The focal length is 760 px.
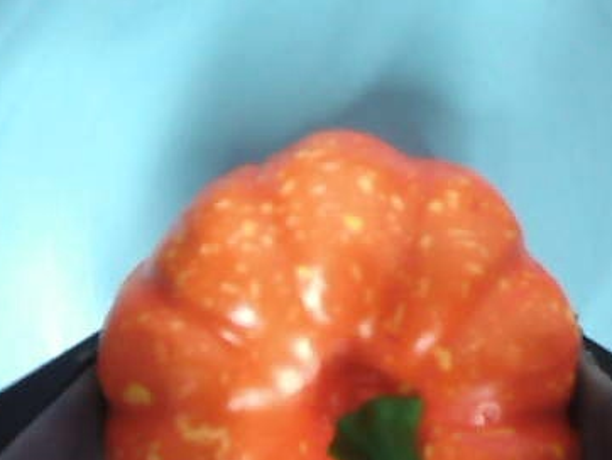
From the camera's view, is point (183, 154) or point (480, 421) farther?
point (183, 154)

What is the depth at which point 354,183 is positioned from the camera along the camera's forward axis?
108 mm

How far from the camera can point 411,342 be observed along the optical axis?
3.99 inches

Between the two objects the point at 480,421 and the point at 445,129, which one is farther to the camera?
the point at 445,129

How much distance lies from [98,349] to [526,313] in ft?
0.201

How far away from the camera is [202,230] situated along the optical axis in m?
0.107

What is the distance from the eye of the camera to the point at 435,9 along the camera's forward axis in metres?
0.154

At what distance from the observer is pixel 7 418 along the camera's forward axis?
98 millimetres

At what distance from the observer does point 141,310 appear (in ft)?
0.351

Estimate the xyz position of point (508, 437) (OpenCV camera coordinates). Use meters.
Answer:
(0.028, 0.028, 0.105)

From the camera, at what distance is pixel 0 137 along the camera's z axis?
156 millimetres

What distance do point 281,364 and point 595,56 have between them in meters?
0.098

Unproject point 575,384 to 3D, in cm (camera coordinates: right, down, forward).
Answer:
(4.1, 2.3, 11.5)

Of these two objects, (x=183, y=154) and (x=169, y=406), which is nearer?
(x=169, y=406)

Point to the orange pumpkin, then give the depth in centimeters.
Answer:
(335, 306), 10.1 centimeters

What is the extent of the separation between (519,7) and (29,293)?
4.60 inches

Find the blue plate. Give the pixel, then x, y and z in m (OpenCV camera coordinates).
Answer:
(125, 51), at (-0.036, -0.036, 0.155)

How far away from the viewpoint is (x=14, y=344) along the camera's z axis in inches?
6.43
